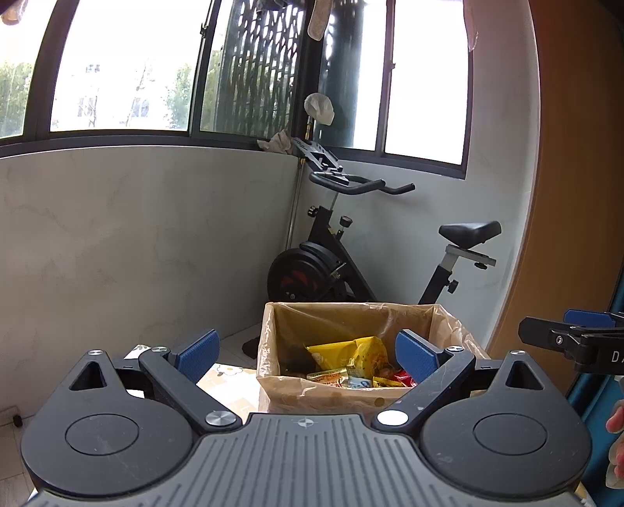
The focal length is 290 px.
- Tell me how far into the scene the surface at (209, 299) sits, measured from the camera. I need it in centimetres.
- 136.9 cm
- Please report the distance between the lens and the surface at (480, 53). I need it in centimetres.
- 92.0 cm
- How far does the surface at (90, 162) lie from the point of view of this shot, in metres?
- 0.751 m
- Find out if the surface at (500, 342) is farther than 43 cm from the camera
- yes
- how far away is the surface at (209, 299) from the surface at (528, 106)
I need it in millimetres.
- 1740 mm
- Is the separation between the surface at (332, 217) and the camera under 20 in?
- no
